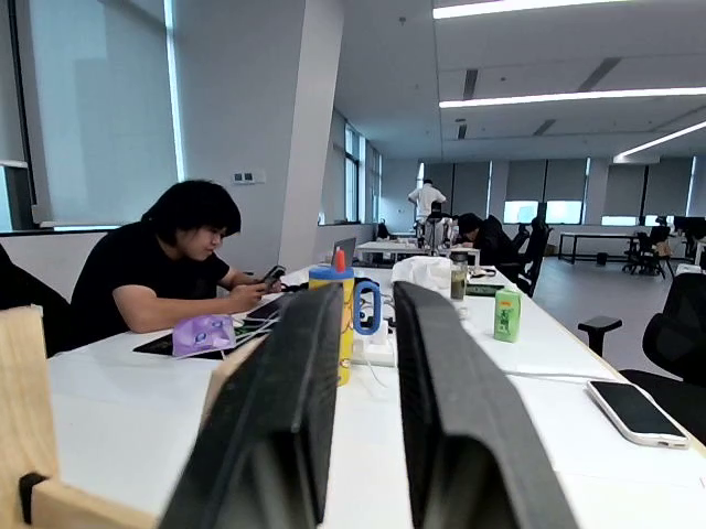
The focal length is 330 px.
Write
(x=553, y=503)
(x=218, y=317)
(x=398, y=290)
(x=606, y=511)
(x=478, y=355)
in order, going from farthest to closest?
(x=218, y=317), (x=606, y=511), (x=398, y=290), (x=478, y=355), (x=553, y=503)

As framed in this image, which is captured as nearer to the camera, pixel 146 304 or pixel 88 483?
pixel 88 483

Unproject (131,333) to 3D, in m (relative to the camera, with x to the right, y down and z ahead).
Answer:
(-0.588, 0.137, 0.873)

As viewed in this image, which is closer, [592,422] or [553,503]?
[553,503]

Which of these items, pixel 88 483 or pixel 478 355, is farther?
pixel 88 483

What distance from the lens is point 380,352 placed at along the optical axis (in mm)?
711

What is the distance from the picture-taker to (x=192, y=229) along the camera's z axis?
3.505ft

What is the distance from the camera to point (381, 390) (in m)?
0.591

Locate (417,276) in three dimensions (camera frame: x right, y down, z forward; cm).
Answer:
(25.9, -2.0, 144.4)

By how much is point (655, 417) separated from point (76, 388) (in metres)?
0.937

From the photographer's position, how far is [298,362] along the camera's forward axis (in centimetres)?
6.0

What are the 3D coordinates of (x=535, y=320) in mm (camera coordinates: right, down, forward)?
(538, 120, 1016)

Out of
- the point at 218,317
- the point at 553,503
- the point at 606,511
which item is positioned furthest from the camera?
the point at 218,317

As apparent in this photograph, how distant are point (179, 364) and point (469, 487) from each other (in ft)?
2.476

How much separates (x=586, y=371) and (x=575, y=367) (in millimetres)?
24

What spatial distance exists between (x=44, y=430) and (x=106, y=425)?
343 mm

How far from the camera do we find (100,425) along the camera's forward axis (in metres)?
0.480

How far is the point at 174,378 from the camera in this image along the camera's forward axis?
62.9cm

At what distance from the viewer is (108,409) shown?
0.523m

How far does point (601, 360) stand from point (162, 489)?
0.822 m

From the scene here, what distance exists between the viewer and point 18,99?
5.066ft

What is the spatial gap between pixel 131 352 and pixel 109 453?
1.275ft

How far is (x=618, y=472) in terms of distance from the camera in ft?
1.310
